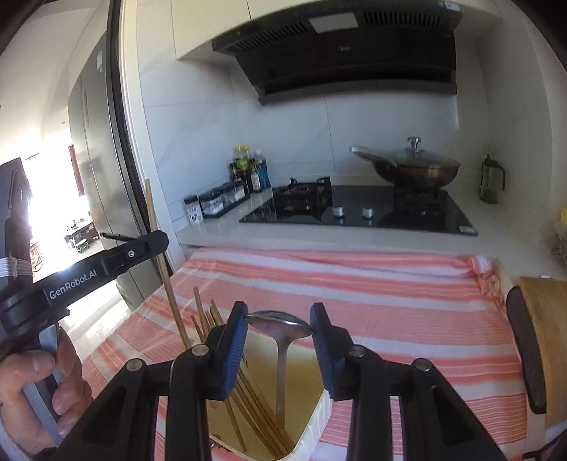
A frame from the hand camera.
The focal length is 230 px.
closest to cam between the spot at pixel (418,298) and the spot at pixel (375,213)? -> spot at pixel (418,298)
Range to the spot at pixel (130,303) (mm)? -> 1515
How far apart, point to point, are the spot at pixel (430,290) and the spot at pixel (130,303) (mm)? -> 2025
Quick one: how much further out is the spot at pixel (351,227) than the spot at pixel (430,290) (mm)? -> 204
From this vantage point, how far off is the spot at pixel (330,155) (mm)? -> 997
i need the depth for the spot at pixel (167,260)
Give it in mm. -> 779
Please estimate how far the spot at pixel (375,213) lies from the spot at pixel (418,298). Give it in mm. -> 323
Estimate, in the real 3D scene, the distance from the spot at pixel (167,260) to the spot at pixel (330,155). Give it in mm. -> 838
